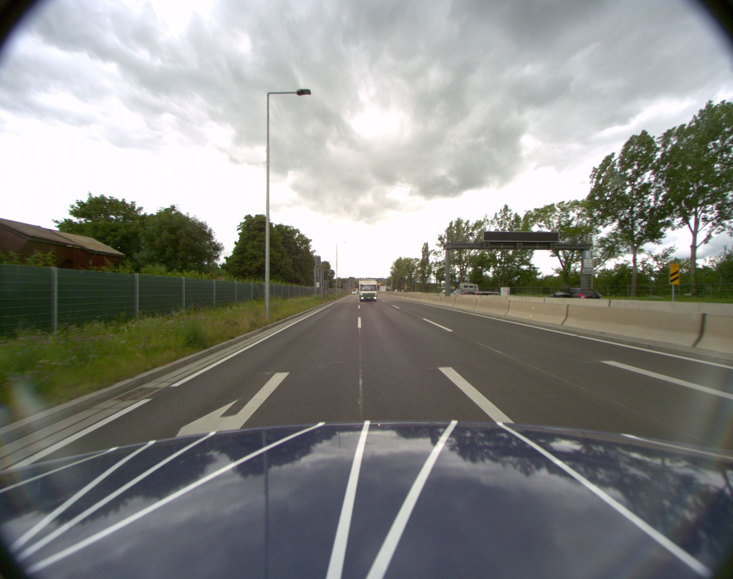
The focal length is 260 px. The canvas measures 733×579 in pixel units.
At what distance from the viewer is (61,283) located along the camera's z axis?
23.4 feet

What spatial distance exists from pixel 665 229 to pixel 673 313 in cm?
2654

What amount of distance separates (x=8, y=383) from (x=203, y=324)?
16.1ft

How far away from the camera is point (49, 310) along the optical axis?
22.5 ft

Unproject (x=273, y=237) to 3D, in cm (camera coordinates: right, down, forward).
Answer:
(-1438, -833, 3928)

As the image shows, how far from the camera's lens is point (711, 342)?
17.3 ft

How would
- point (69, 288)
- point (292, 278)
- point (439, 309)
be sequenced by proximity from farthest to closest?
point (292, 278), point (439, 309), point (69, 288)

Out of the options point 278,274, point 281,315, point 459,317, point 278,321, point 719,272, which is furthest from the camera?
point 278,274

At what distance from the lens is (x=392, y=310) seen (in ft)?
66.0

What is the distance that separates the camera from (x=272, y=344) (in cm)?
836

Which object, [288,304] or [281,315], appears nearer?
[281,315]

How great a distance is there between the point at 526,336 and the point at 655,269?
35649 millimetres

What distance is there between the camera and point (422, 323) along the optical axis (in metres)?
12.6

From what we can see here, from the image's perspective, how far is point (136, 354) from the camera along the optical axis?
18.6ft

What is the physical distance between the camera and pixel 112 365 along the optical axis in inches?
202

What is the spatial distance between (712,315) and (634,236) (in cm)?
2834

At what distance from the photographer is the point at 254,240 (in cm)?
3833

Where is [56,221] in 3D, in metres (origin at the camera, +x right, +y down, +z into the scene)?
(-28.86, -6.59, 23.88)

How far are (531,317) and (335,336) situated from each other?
8.20 m

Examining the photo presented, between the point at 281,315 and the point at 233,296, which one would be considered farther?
the point at 233,296

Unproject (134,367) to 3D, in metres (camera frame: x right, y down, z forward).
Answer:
(-4.85, 1.55, 5.34)

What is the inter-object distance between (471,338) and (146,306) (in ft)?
40.1

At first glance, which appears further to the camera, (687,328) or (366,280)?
(366,280)
